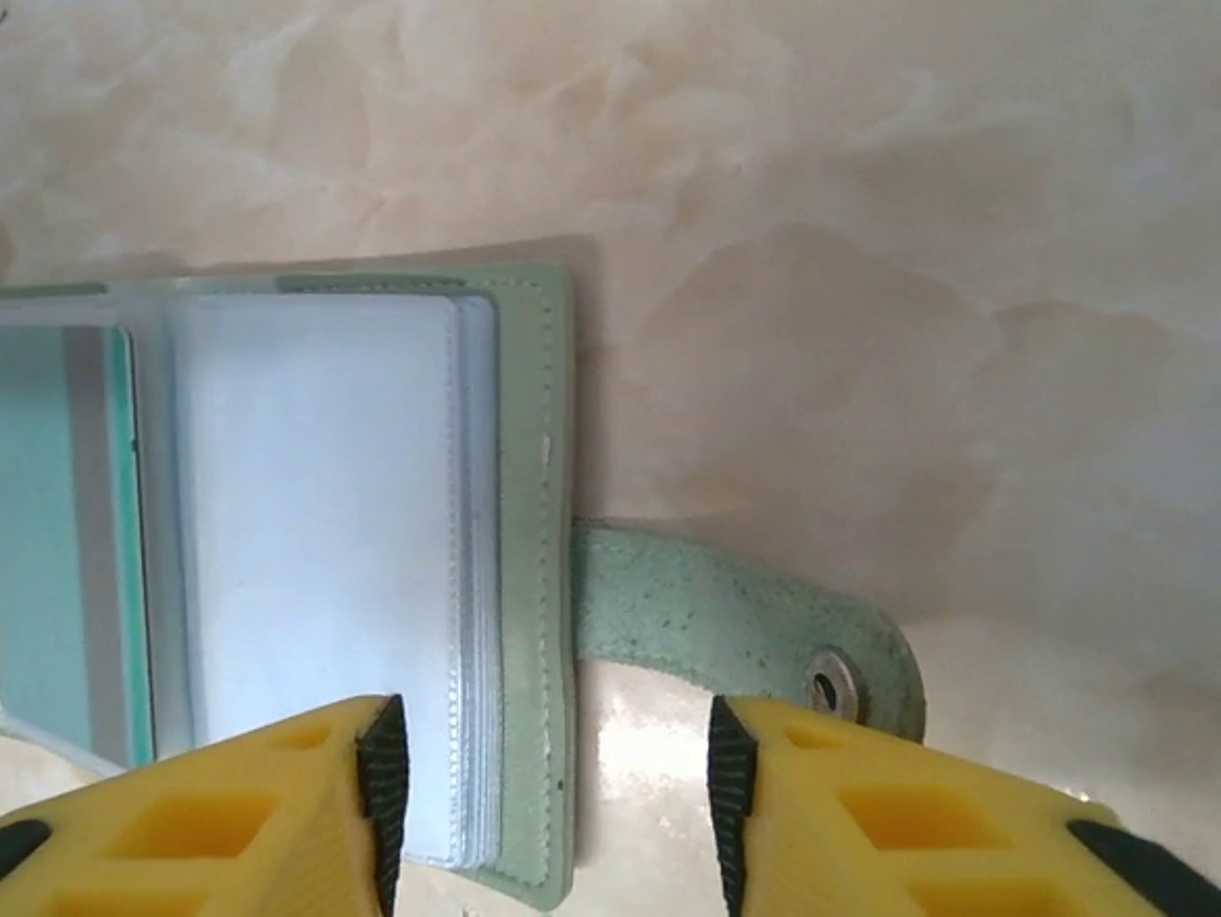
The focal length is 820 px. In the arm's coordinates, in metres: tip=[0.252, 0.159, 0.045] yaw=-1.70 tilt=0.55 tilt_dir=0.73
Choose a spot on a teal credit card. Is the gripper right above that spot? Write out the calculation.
Teal credit card: at (57, 426)
Where the gripper would land: (657, 634)
Offset right in the image ≈ -0.126 m
Offset up in the image ≈ 0.028 m
Image right, in the arm's axes = (cos(yaw), sin(yaw)) = (cos(-1.70), sin(-1.70)) = (-0.129, -0.992)
Image up, in the arm's axes = (-sin(yaw), cos(yaw)) = (0.992, -0.129)
Move = offset right * image right + offset up * image up = -0.126 * (-0.129, -0.992) + 0.028 * (0.992, -0.129) = (0.044, 0.121) m
Goal = tip + move = (0.252, 0.159) + (0.044, 0.121) = (0.296, 0.280) m
Length of the move = sqrt(0.044^2 + 0.121^2) = 0.129 m
Lined up (within 0.02 m)? 0.129 >= 0.02, so no
